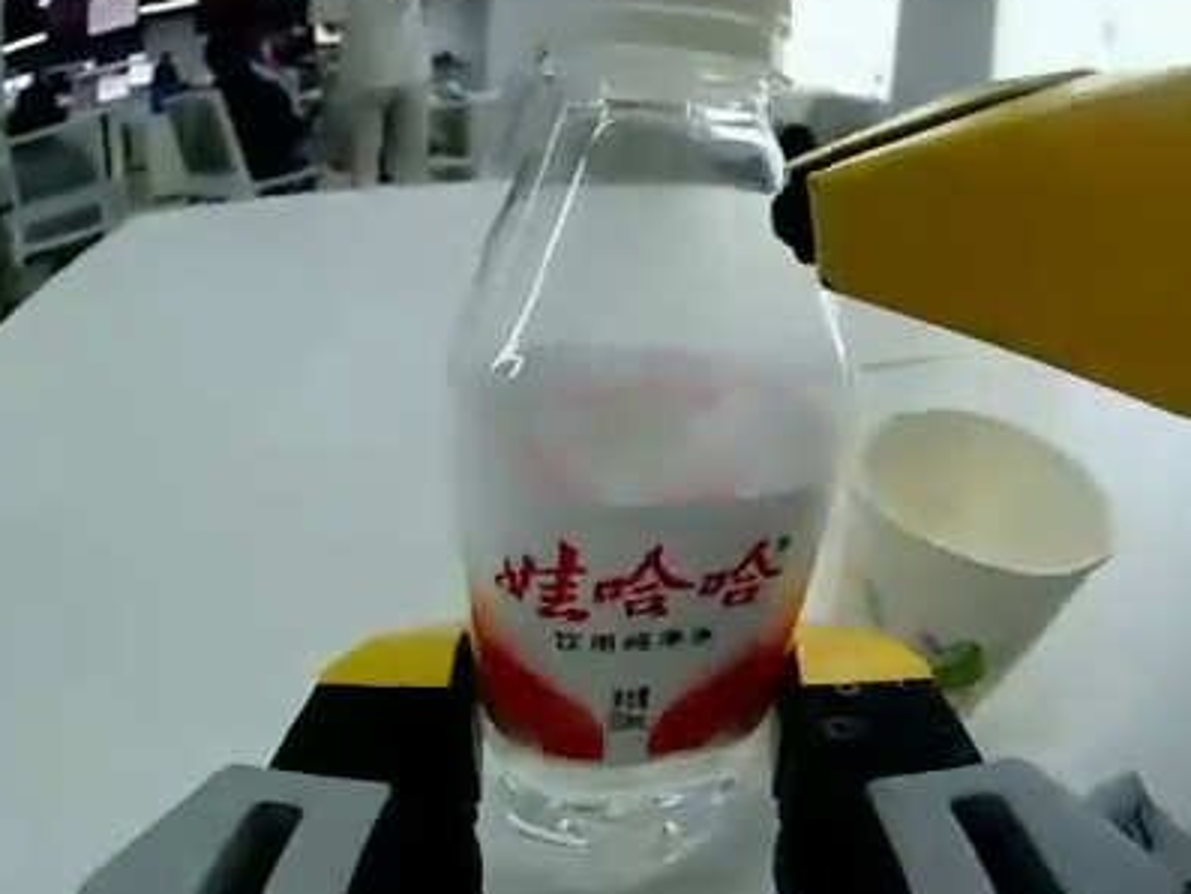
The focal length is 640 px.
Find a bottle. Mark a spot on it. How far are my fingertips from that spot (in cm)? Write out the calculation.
Where the fingertips would meet: at (593, 606), depth ≈ 12.4 cm
Bottle: at (646, 355), depth ≈ 6.6 cm
Forward = object depth − fingertip depth = 6.6 − 12.4 = -5.8 cm
Right of the fingertips ≈ 0.7 cm
Down from the fingertips ≈ -5.1 cm
Total distance = √(forward² + right² + down²) = √((-5.8)² + 0.7² + (-5.1)²) = 7.8 cm
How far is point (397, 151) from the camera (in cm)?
245.4
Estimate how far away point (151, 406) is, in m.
0.278
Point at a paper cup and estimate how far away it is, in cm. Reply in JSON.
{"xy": [979, 526], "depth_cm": 14.4}
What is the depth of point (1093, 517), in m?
0.117
